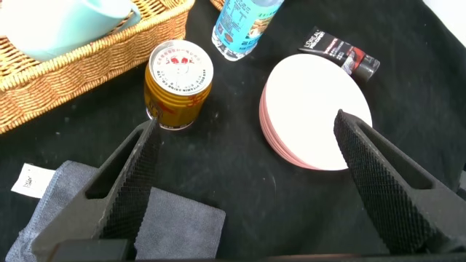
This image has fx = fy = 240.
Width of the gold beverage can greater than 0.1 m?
No.
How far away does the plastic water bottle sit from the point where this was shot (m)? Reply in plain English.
Maybe 0.293 m.
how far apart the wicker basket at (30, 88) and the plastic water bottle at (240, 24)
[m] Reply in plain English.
Somewhere around 0.231 m.
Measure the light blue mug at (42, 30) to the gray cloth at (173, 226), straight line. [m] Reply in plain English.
They're about 0.218 m apart.
